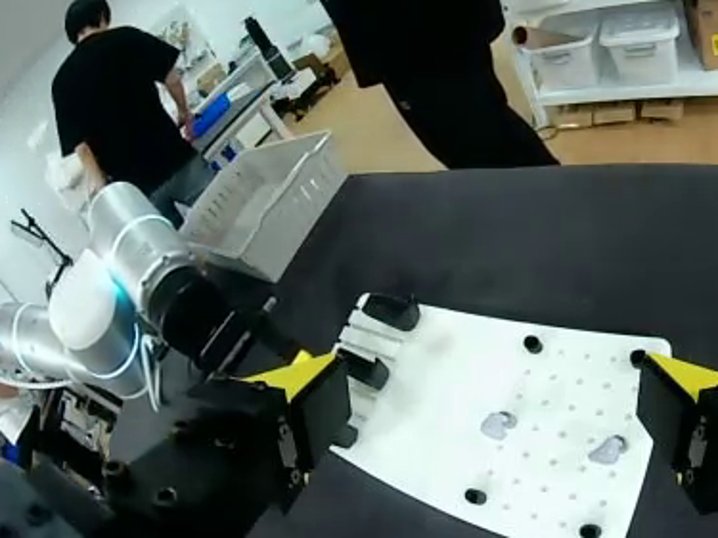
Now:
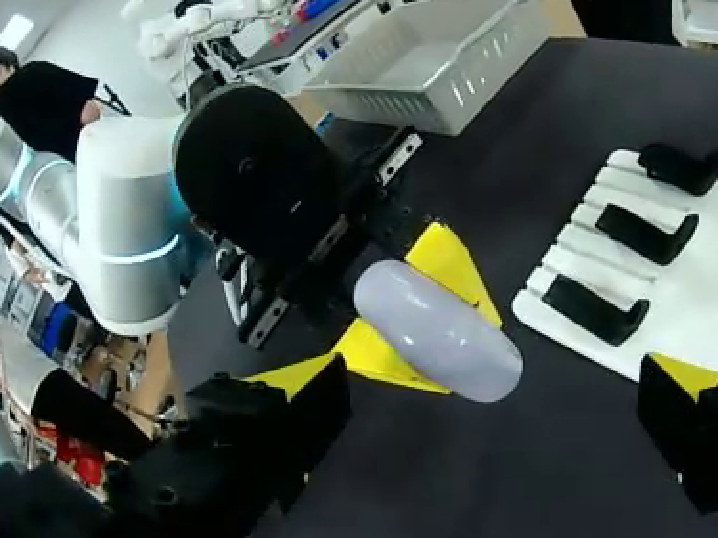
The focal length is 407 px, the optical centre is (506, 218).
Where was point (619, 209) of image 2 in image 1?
[345, 352]
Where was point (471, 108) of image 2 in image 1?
[288, 253]
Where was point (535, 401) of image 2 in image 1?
[315, 487]
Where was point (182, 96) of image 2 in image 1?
[90, 224]
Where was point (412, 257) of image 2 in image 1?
hidden
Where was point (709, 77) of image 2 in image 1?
[452, 204]
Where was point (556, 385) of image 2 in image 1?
[325, 476]
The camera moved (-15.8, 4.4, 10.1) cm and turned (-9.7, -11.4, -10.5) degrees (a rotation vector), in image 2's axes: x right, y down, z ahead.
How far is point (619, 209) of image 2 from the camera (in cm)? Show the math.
Same point in image 1: (345, 352)
Lens distortion: too large to triangulate
Depth: about 25.2 cm
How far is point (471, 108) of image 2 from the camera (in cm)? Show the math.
Same point in image 1: (288, 253)
Lens distortion: too large to triangulate
Depth: about 44.1 cm
